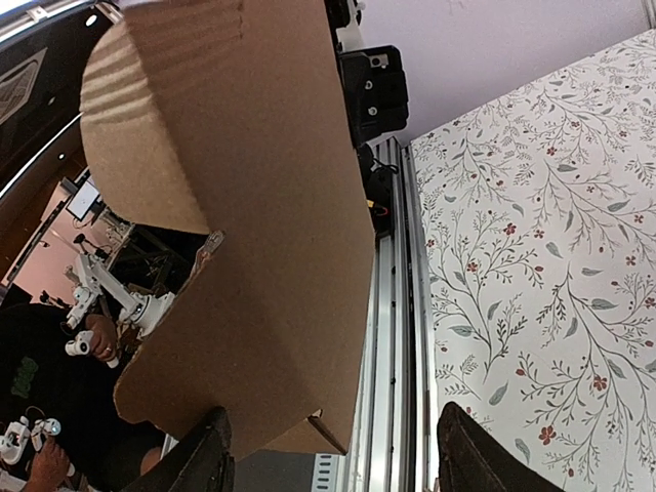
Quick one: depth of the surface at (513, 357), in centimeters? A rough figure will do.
34 cm

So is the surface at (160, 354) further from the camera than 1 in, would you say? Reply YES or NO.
YES

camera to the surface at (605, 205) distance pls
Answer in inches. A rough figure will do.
14 in

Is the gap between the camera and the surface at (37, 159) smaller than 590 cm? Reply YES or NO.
YES

